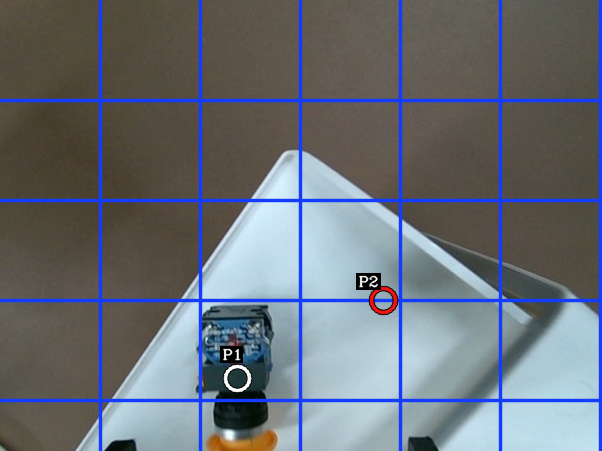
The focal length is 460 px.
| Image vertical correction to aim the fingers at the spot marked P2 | up |
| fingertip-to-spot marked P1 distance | 9.8 cm |
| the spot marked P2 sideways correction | right 6.0 cm |
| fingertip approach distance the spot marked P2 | 11.4 cm |
